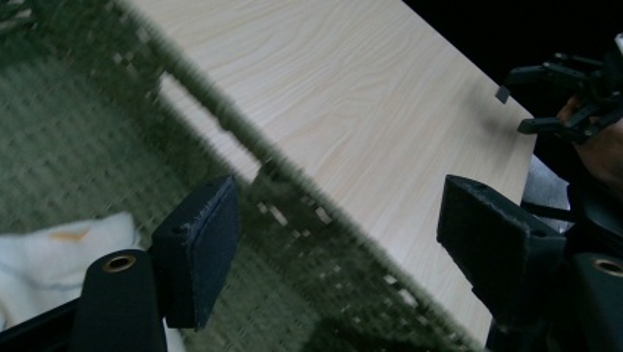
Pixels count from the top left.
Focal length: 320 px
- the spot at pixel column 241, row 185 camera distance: 19.2 cm.
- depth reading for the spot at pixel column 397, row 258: 29.3 cm.
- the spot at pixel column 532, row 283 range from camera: 6.7 cm.
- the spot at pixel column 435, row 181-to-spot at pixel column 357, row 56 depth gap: 6.1 cm.
